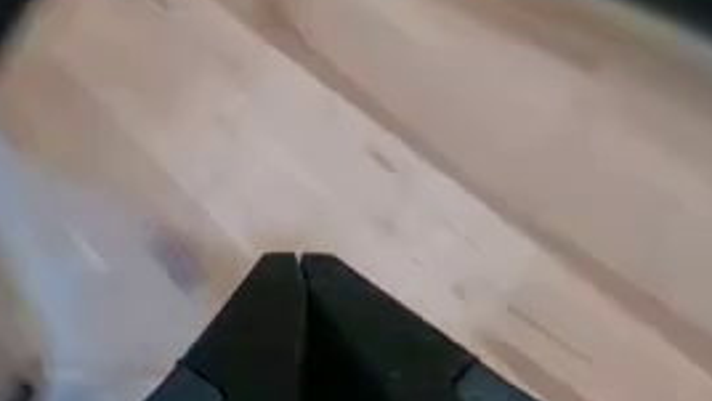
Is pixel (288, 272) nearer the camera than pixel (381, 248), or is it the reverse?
Pixel (288, 272)
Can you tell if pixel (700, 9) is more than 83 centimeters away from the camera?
No
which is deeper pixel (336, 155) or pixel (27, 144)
Pixel (27, 144)
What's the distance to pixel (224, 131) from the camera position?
43.8 centimeters
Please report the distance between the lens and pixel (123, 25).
50.6 centimeters
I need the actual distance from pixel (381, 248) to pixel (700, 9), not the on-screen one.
15.1 centimeters
